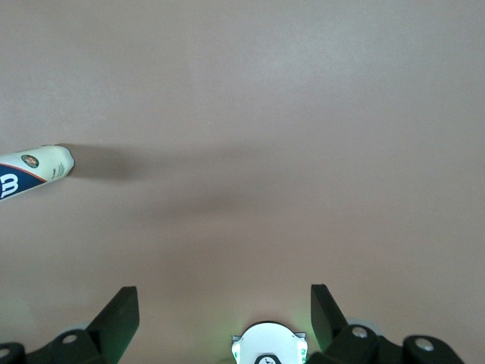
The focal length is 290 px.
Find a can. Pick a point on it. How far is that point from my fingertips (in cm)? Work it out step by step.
Where the fingertips would meet: pixel (224, 290), depth ≈ 16.4 cm
Can: pixel (26, 170), depth ≈ 50.0 cm
Forward = object depth - fingertip depth = 50.0 - 16.4 = 33.6 cm
Right of the fingertips ≈ -36.5 cm
Down from the fingertips ≈ -8.2 cm
Straight-line distance = √(forward² + right² + down²) = √(33.6² + (-36.5)² + (-8.2)²) = 50.3 cm
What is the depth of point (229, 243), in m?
0.67
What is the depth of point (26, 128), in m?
0.62
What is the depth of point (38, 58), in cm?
58.2
